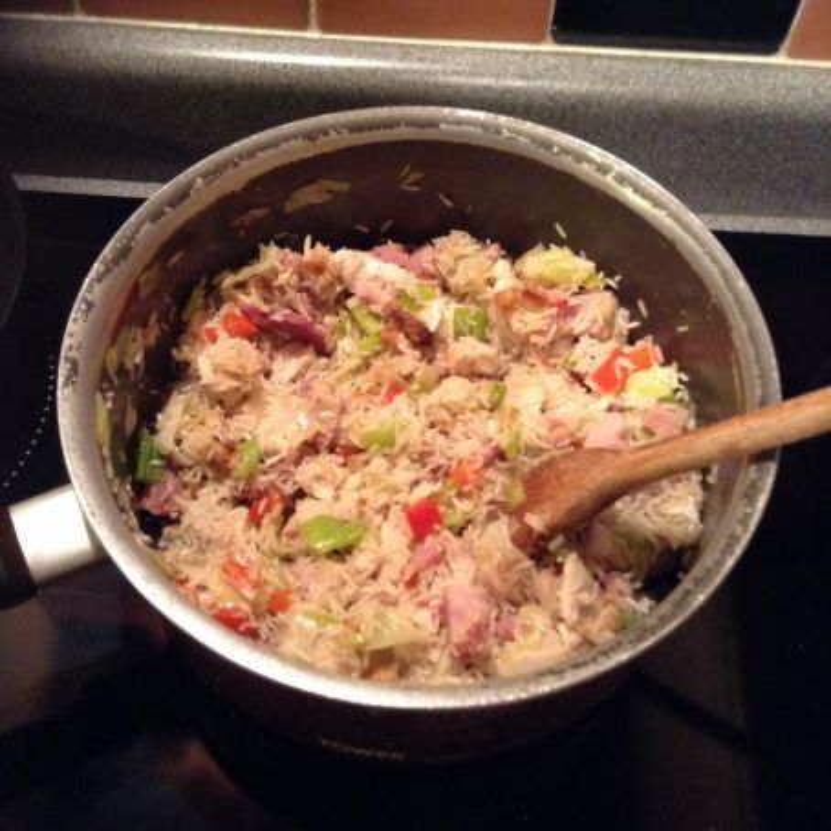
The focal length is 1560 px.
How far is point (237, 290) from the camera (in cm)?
50.6
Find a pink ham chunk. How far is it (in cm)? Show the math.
Position in the image: (467, 619)
Edge pixels: (464, 586), (471, 661)
Apparent size = √((471 − 464)² + (661 − 586)²) = 75 px
Physical size ≈ 2.1 cm
Distance = focal length × physical size / apparent size = 1560 × 2.1 / 75 = 43.7 cm
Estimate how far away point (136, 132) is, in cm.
53.5
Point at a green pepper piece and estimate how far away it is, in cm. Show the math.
Position in the image: (330, 533)
Edge pixels: (301, 533), (363, 535)
Apparent size = √((363 − 301)² + (535 − 533)²) = 62 px
Physical size ≈ 1.8 cm
Distance = focal length × physical size / apparent size = 1560 × 1.8 / 62 = 45.3 cm
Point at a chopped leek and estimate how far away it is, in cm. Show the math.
Position in the image: (559, 268)
Edge pixels: (517, 260), (601, 279)
Apparent size = √((601 − 517)² + (279 − 260)²) = 86 px
Physical size ≈ 2.8 cm
Distance = focal length × physical size / apparent size = 1560 × 2.8 / 86 = 50.8 cm
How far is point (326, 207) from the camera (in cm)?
50.9
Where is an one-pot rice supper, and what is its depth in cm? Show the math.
Position in the image: (409, 458)
Edge pixels: (140, 453), (700, 480)
Apparent size = √((700 − 140)² + (480 − 453)²) = 561 px
Physical size ≈ 17.2 cm
Distance = focal length × physical size / apparent size = 1560 × 17.2 / 561 = 47.8 cm
